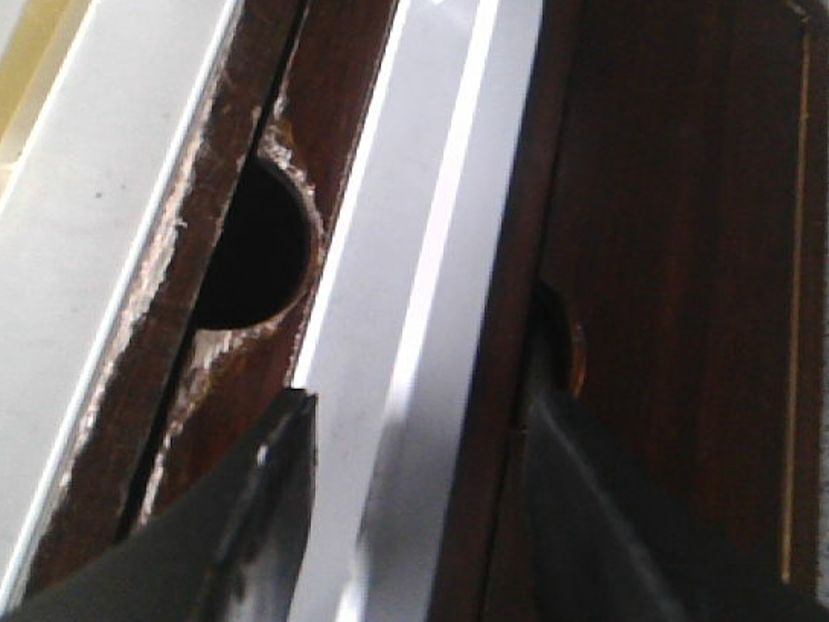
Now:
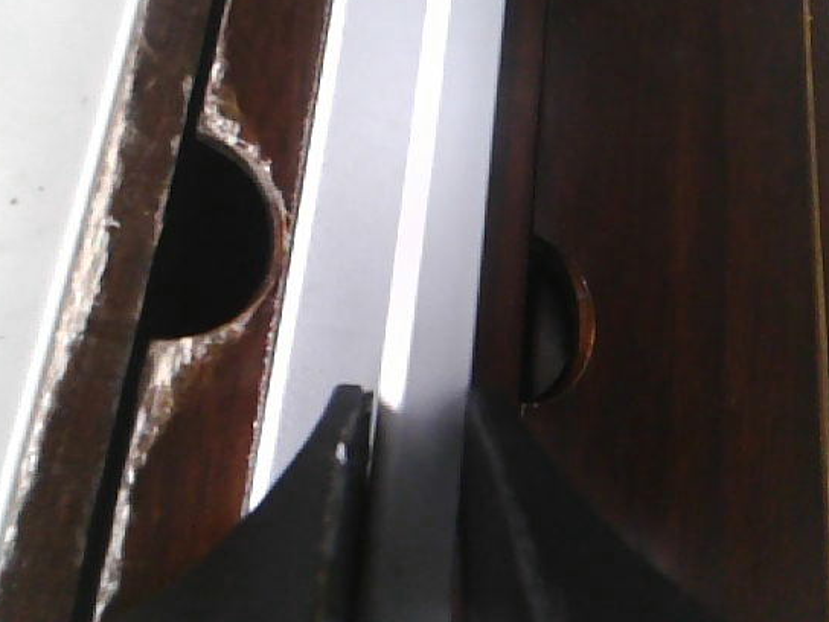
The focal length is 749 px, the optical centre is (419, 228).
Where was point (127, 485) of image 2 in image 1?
[163, 450]
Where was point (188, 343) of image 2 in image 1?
[227, 334]
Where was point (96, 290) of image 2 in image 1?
[161, 278]
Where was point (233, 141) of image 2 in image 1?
[285, 165]
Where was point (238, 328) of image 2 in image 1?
[271, 327]
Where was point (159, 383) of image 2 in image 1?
[199, 365]
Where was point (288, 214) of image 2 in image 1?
[324, 233]
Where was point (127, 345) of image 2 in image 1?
[180, 330]
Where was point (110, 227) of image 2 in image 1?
[179, 227]
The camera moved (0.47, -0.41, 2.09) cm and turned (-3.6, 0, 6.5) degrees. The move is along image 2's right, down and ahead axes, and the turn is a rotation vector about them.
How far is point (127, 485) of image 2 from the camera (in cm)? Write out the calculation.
Same point in image 1: (163, 450)
Lens distortion: small
Corrected for the turn = (163, 450) rotated by (3.6, 0, -6.5) degrees = (191, 427)
Shift in x = 191 - 127 = 64 px
Pixels from centre = 191 - 419 = -228 px
Depth = (focal length * move right - pixels from centre * move ahead) / shift = (749 * 0.47 - (-228) * 2.09) / 64 = (352.03 - (-476.52)) / 64 = 828.55 / 64 = 12.9 cm
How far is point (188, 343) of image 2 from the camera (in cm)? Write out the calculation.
Same point in image 1: (227, 334)
Lens distortion: small
Corrected for the turn = (227, 334) rotated by (3.6, 0, -6.5) degrees = (239, 307)
Shift in x = 239 - 188 = 51 px
Pixels from centre = 239 - 419 = -180 px
Depth = (focal length * move right - pixels from centre * move ahead) / shift = (749 * 0.47 - (-180) * 2.09) / 51 = (352.03 - (-376.2)) / 51 = 728.23 / 51 = 14.3 cm
